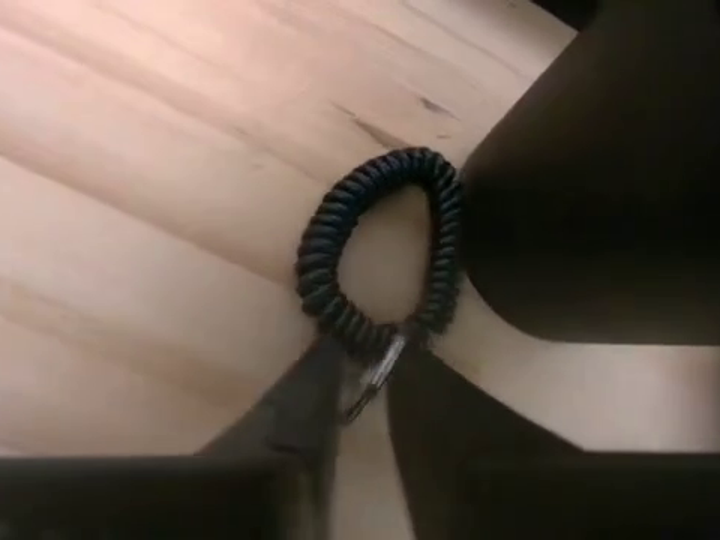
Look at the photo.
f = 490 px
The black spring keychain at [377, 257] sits 0.131 meters from the camera.
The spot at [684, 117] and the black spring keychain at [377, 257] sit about 0.073 meters from each other.
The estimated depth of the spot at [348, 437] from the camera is 0.117 meters.
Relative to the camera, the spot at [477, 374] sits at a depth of 0.135 meters.
